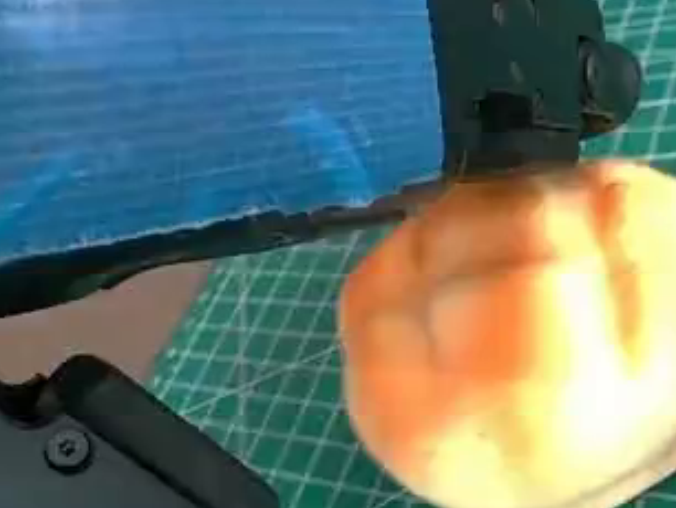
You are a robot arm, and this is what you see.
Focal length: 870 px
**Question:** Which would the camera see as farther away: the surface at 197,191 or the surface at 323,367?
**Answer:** The surface at 323,367.

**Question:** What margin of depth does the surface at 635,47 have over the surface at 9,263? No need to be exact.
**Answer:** 174 mm.

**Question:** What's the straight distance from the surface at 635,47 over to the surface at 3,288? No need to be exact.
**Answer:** 210 mm.

